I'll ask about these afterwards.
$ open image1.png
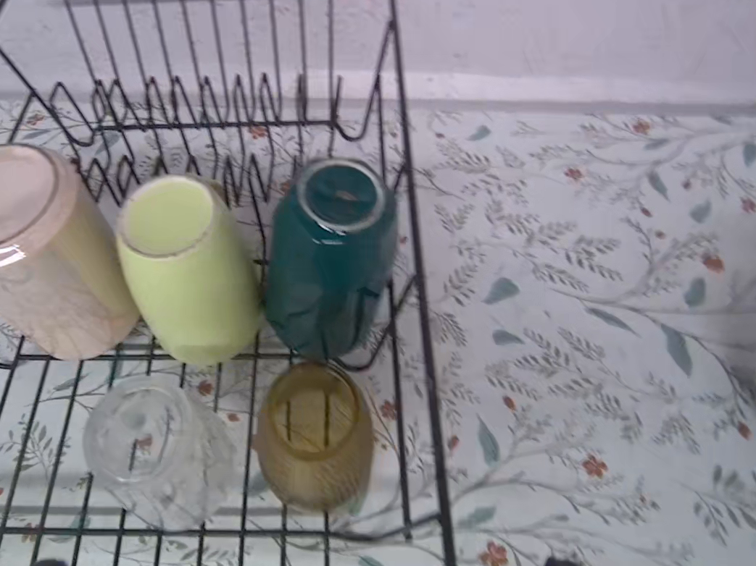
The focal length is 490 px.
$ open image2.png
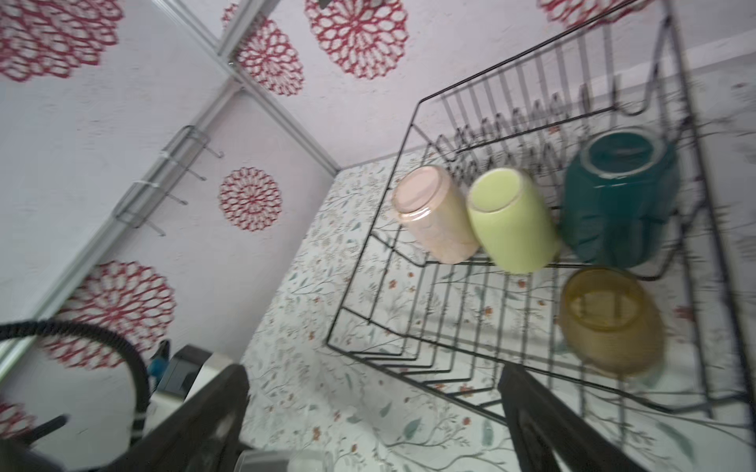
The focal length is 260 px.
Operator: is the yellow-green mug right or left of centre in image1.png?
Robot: Left
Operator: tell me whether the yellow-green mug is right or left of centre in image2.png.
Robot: Right
